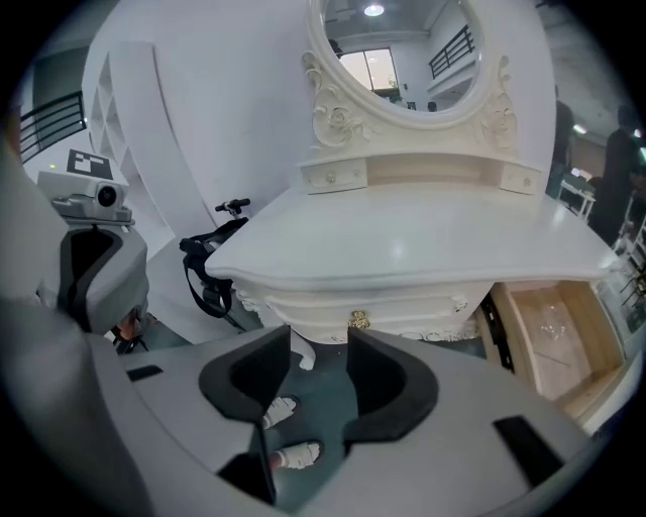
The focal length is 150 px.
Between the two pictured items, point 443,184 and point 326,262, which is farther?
point 443,184

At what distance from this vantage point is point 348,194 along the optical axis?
1.182ft

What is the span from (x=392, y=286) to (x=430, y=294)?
0.07 m

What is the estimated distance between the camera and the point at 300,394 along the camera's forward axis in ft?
2.19

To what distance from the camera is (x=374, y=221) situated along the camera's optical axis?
242 millimetres

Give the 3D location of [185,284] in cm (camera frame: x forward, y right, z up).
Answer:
(60.3, -68.3, -14.0)

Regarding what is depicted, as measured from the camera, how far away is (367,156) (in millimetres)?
317

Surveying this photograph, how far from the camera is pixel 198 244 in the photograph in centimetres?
48.1

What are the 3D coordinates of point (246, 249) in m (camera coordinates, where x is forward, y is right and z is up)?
(0.257, -0.135, 0.011)

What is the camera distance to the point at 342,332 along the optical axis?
0.26 metres

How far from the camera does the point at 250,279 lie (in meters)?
0.20

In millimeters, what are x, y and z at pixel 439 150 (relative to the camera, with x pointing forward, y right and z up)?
(265, 277, 249)

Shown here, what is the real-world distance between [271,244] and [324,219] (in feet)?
0.36

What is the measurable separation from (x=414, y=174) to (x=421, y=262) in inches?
15.32

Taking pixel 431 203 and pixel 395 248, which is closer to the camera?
pixel 395 248

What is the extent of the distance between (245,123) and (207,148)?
0.26 metres

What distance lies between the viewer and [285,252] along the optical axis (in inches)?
8.80

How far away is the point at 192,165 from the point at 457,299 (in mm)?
1108

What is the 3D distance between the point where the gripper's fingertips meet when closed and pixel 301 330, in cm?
19.4

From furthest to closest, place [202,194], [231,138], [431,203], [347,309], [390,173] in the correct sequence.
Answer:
[202,194], [231,138], [390,173], [431,203], [347,309]

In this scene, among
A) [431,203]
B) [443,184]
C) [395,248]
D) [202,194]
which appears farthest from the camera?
[202,194]

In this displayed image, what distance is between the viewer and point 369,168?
0.39 metres

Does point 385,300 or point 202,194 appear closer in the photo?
point 385,300

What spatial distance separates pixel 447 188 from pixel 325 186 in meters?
0.32

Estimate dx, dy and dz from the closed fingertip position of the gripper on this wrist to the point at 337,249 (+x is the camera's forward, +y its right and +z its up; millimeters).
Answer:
(98, 28, 61)

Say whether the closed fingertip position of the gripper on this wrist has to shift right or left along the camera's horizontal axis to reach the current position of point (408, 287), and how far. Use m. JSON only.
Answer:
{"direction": "right", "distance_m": 0.101}

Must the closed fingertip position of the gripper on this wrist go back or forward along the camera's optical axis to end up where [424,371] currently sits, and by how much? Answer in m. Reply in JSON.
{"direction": "back", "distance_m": 0.063}
